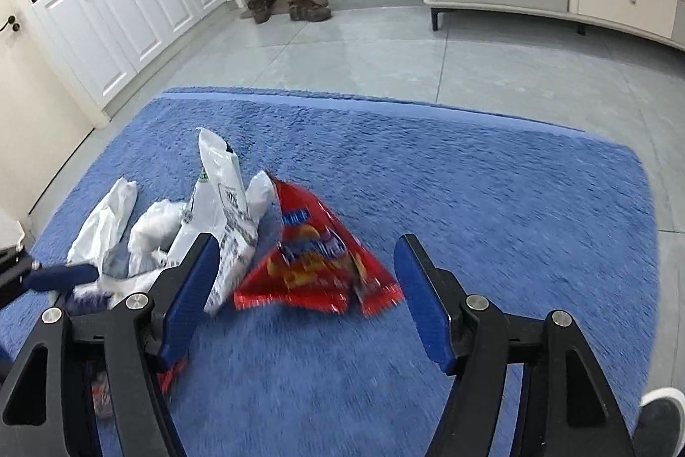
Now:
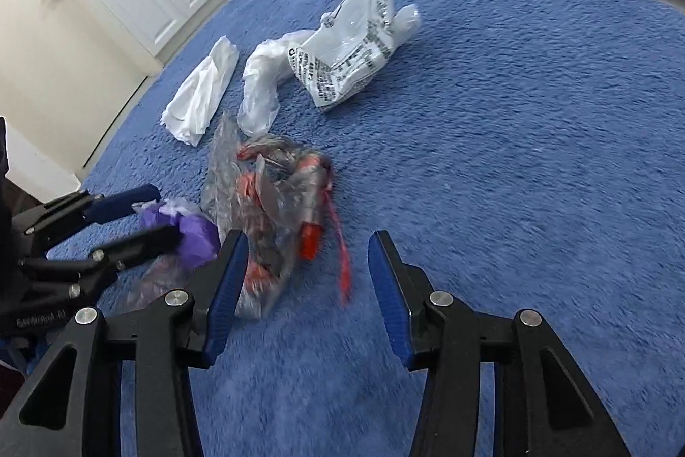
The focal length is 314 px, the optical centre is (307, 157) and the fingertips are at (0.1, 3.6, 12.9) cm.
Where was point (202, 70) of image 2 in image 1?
[102, 211]
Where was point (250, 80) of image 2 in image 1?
[134, 250]
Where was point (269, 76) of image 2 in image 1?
[150, 245]
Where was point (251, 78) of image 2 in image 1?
[135, 249]
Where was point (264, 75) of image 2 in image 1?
[145, 250]
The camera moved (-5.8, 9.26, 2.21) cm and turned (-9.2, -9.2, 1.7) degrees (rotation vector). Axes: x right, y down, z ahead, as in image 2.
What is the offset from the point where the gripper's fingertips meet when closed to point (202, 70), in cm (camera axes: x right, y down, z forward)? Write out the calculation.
Match in image 1: (102, 211)
Lens distortion: too large to triangulate
Depth by eye: about 26.5 cm
Right of the camera: about -9.5 cm
Down from the camera: about -7.8 cm
Offset = (right, down, depth) - fingertips = (-9.5, -7.8, 26.5) - (0.1, 3.6, 12.9) = (-9.6, -11.4, 13.6) cm
Between the fingers? no
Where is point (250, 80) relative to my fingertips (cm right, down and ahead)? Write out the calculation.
Match in image 1: (134, 250)
Lens distortion: too large to triangulate
Depth by eye: about 21.0 cm
Right of the camera: about -3.9 cm
Down from the camera: about -5.4 cm
Offset = (right, down, depth) - fingertips = (-3.9, -5.4, 21.0) - (0.1, 3.6, 12.9) = (-4.0, -9.0, 8.1) cm
Between the fingers? no
